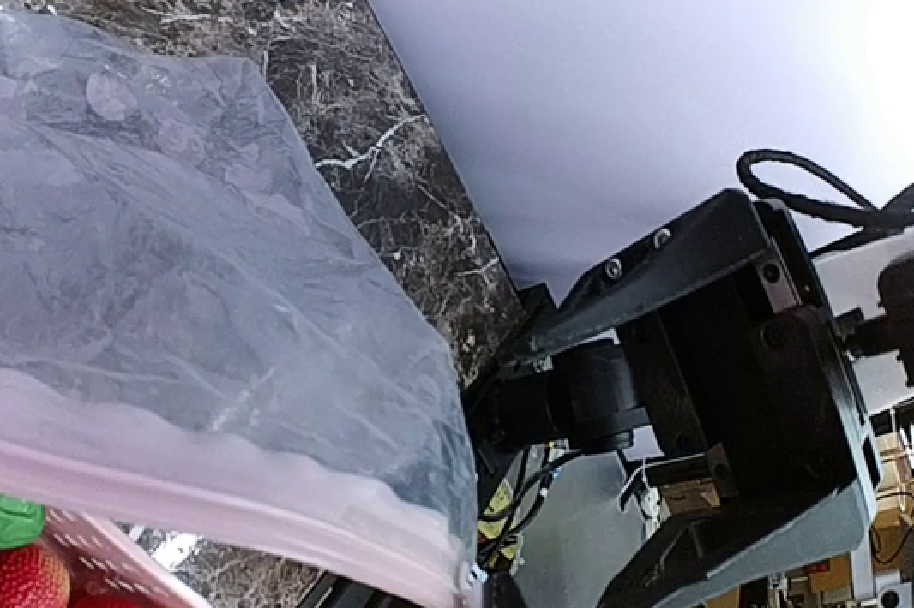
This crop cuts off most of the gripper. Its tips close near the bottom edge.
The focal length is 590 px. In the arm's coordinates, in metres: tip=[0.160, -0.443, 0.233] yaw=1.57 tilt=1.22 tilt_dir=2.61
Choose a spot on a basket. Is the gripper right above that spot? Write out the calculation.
Basket: pixel (105, 562)
Spot straight below the gripper: (115, 568)
Error right in the picture: about 0.001 m
Error up in the picture: about 0.001 m
Picture right, in the arm's axes = (cos(yaw), sin(yaw)) = (cos(1.57), sin(1.57)) = (0.001, 1.000)
Picture up, in the arm's axes = (-sin(yaw), cos(yaw)) = (-1.000, 0.001)
Move = error right * picture right + error up * picture up = 0.001 * (0.001, 1.000) + 0.001 * (-1.000, 0.001) = (-0.001, 0.001) m
New position = tip + move = (0.160, -0.443) + (-0.001, 0.001) = (0.159, -0.442) m
Length of the move = sqrt((-0.001)^2 + 0.001^2) = 0.001 m
Lined up (within 0.02 m)? 0.001 < 0.02, so yes
